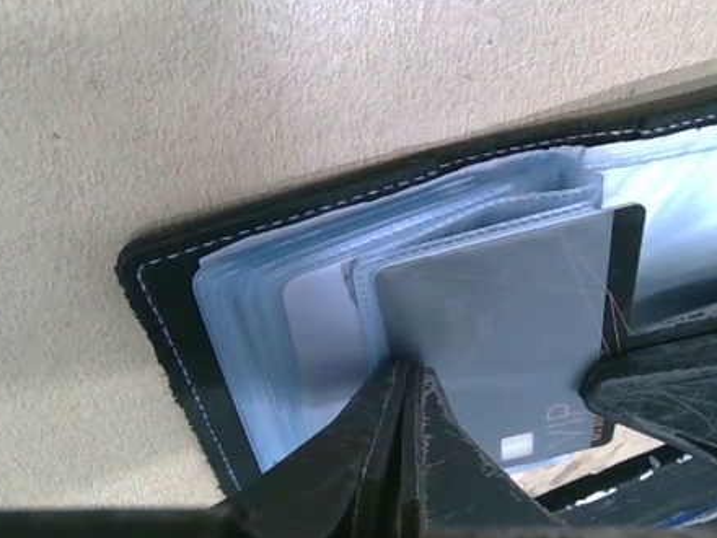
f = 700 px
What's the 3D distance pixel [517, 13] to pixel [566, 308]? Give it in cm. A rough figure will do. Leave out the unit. 7
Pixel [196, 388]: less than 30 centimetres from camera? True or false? True
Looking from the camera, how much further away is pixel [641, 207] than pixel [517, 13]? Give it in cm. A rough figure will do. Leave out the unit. 3
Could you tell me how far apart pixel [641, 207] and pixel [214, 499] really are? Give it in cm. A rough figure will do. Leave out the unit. 13
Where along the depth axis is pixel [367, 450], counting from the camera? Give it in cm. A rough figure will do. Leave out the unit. 9
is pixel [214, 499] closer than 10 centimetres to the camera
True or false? False
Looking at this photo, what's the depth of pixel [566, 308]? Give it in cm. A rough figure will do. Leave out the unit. 15
